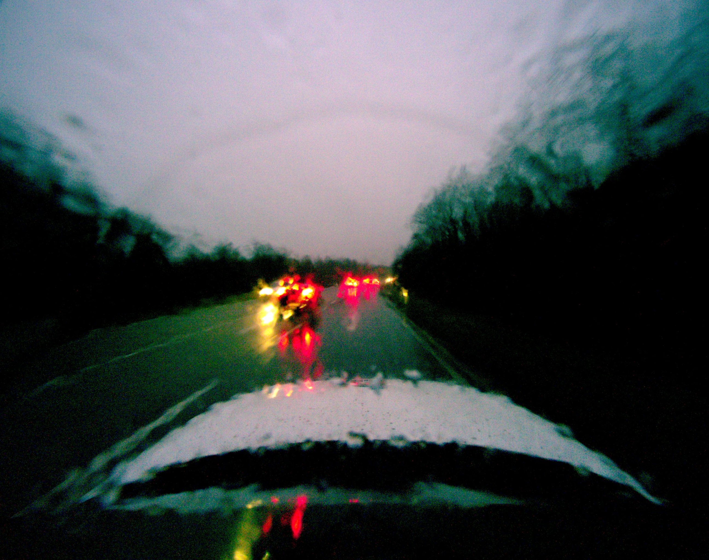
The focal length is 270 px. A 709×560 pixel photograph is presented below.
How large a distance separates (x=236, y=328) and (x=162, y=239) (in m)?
32.4

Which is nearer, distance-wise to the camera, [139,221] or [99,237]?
[99,237]

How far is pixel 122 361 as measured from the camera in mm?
5309

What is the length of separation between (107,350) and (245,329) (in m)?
3.32

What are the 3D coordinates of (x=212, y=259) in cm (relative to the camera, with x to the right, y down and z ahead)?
(-1667, -215, 3005)

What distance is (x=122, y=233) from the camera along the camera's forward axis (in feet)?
101

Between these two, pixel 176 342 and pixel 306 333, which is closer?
pixel 176 342

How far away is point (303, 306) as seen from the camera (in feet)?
37.7

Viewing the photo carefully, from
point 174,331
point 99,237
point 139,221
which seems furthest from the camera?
point 139,221

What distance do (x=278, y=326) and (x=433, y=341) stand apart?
5.26 m

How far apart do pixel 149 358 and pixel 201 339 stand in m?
1.70

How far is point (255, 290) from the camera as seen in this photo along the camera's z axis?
3501 cm

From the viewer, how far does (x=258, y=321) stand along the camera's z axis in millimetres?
9991

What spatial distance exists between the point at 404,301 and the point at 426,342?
388 inches

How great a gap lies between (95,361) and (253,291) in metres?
31.5

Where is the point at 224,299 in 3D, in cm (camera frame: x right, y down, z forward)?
(-1190, 186, 2334)

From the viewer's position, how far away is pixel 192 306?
672 inches

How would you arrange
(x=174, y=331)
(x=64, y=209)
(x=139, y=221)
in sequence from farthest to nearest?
(x=139, y=221) → (x=64, y=209) → (x=174, y=331)

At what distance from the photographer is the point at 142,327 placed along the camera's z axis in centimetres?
917

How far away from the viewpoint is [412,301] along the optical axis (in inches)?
665

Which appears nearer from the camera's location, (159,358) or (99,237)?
(159,358)

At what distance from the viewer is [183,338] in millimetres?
7518

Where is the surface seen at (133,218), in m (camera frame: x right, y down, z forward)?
(-26.33, -6.94, 30.96)
